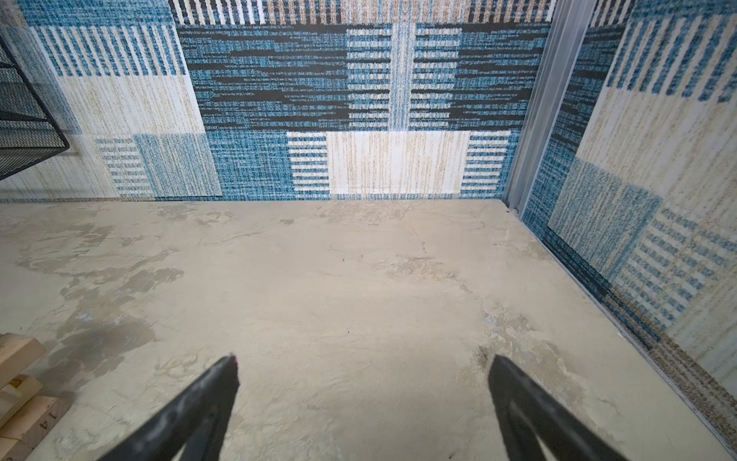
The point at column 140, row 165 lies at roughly forty-eight centimetres from the camera.
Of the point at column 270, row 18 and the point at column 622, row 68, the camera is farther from the point at column 270, row 18.
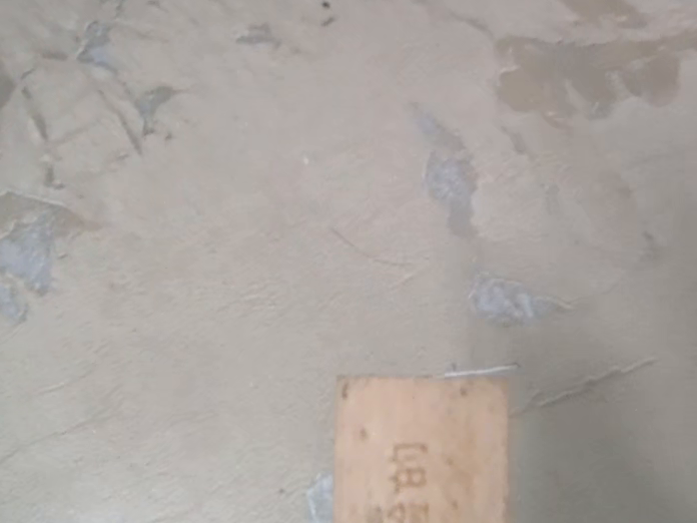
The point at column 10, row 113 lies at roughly twenty-one centimetres from the camera.
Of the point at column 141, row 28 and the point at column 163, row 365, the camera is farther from the point at column 141, row 28.
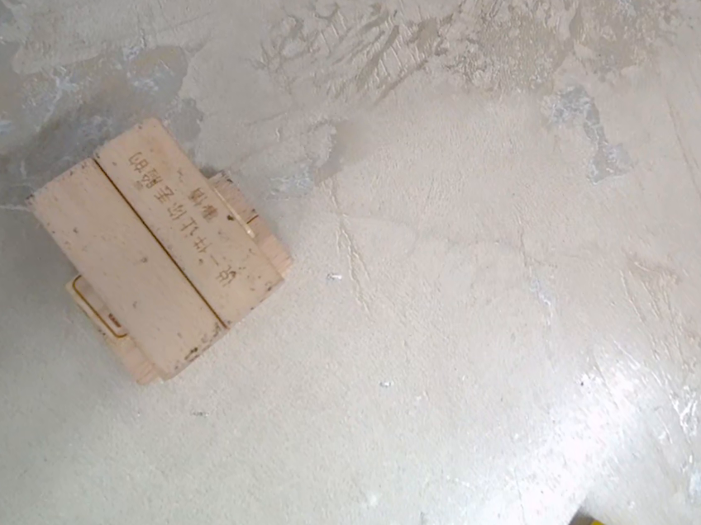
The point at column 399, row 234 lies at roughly twenty-eight centimetres from the camera.
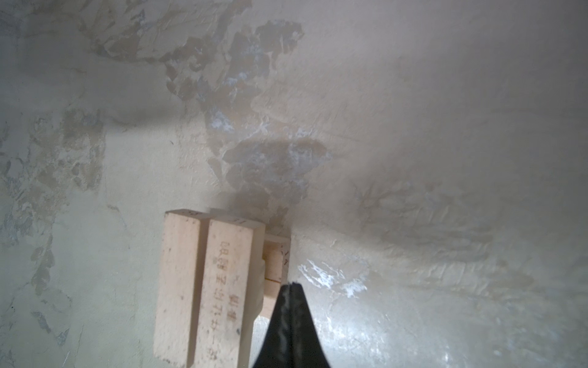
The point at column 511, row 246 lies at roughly eleven centimetres from the camera.
